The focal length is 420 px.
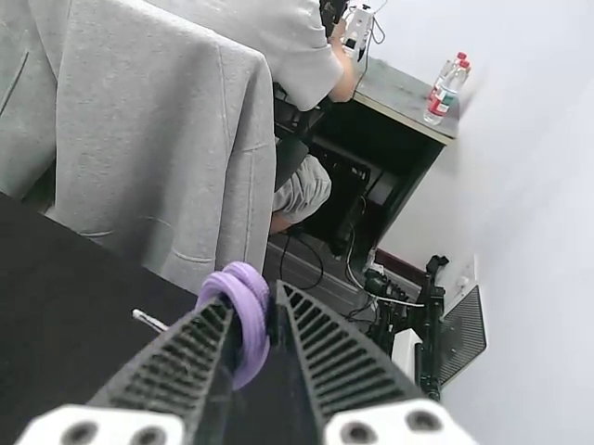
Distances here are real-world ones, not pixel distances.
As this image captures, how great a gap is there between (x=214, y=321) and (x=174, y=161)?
0.569m

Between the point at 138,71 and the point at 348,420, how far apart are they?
23.72 inches

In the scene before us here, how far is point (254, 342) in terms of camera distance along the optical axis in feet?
0.386

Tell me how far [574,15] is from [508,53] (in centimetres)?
22.5

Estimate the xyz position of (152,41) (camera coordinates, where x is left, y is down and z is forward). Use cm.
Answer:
(20.0, -24.1, 55.8)

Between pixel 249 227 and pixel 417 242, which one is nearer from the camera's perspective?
pixel 249 227

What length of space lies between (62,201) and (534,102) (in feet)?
4.471

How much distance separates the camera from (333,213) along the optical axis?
191.9 centimetres

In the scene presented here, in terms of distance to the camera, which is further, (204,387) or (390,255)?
(390,255)

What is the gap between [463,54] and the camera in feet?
4.882

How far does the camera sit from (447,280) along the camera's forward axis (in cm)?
164.4

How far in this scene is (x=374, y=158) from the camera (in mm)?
1765

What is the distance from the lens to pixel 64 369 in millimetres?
373

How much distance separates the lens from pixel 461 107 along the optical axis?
160.3cm

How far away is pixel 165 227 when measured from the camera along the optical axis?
0.711 meters

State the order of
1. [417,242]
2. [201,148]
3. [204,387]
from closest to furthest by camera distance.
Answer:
[204,387]
[201,148]
[417,242]

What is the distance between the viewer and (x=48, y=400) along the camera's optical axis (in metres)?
0.350

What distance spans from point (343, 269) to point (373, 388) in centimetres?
176.9

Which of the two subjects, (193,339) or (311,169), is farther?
(311,169)

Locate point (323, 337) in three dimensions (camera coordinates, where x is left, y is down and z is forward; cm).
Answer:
(-0.5, 2.8, 10.3)

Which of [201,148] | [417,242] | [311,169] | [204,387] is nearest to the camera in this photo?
[204,387]

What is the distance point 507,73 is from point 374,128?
499 mm

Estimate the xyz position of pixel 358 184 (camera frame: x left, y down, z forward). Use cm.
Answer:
(-23.7, -16.7, 179.4)
